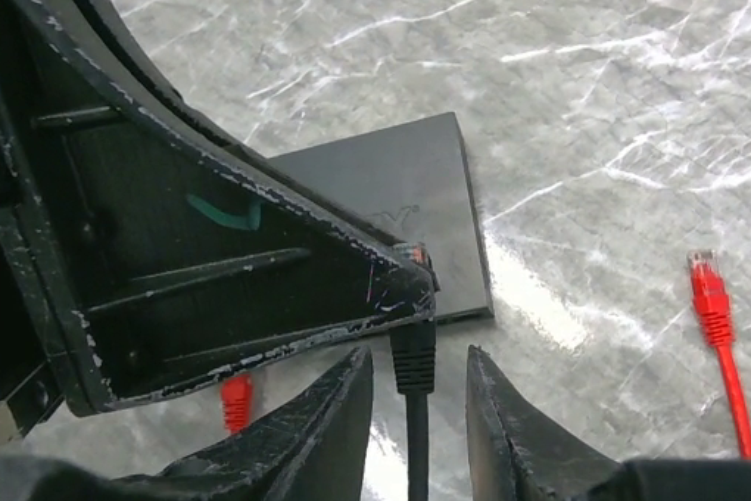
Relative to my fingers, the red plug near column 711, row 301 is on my right.
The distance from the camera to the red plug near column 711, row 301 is ten inches.
